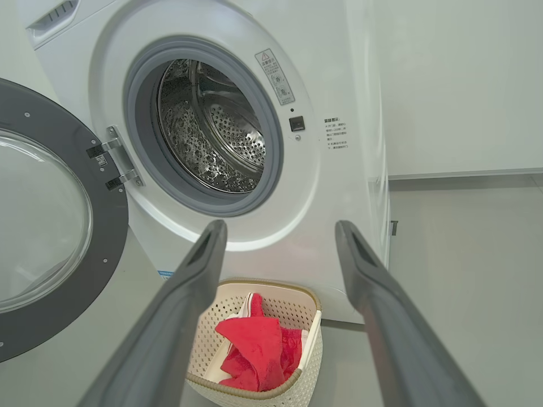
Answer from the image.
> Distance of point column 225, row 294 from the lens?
650 millimeters
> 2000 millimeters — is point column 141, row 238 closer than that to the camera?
Yes
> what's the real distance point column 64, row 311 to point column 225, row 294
318 millimeters
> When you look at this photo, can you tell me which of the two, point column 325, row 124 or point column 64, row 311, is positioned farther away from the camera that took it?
Point column 64, row 311
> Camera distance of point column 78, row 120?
534 millimeters
